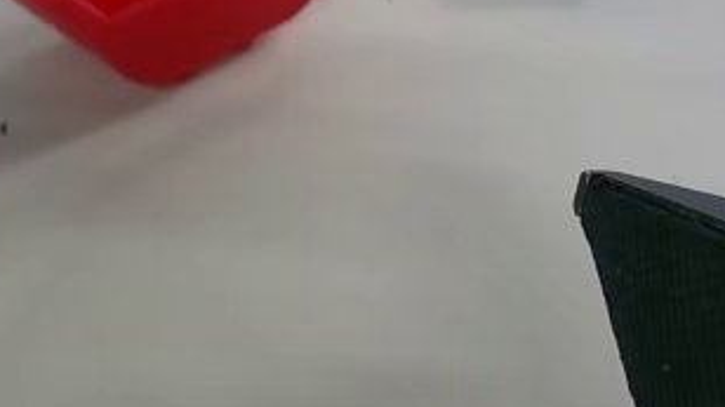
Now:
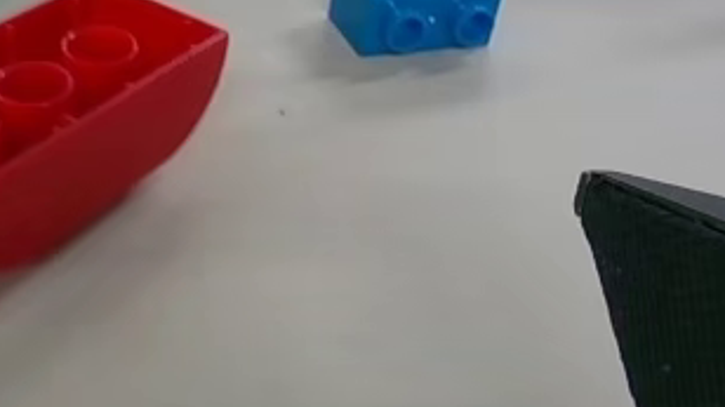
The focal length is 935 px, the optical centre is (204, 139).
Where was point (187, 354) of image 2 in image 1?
[291, 169]
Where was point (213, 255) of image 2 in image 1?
[319, 101]
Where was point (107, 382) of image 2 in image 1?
[224, 181]
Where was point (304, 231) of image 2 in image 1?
[400, 92]
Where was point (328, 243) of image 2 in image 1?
[419, 103]
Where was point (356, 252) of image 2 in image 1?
[443, 113]
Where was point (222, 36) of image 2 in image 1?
out of view
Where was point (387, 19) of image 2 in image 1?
out of view
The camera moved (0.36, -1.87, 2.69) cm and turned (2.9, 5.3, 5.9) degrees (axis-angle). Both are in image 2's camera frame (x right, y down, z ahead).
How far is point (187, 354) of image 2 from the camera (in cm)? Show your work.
Match in image 1: (291, 169)
Lens distortion: small
Without the rotation = (291, 169) rotated by (-2.9, -5.3, -5.9) degrees = (210, 212)
Parallax in y = 212 − 354 = -142 px
Pixels from centre = 212 − 139 = 73 px
Depth = (focal length × move down − pixels from centre × move ahead) ÷ parallax = (935 × (-1.87) − 73 × 2.69) ÷ (-142) = (-1748.45 − 196.37) ÷ (-142) = -1944.82 ÷ (-142) = 13.7 cm
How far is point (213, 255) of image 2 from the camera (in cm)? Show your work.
Match in image 1: (319, 101)
Lens distortion: small
Without the rotation = (319, 101) rotated by (-2.9, -5.3, -5.9) degrees = (230, 141)
Parallax in y = 141 − 255 = -114 px
Pixels from centre = 141 − 139 = 2 px
Depth = (focal length × move down − pixels from centre × move ahead) ÷ parallax = (935 × (-1.87) − 2 × 2.69) ÷ (-114) = (-1748.45 − 5.38) ÷ (-114) = -1753.83 ÷ (-114) = 15.4 cm
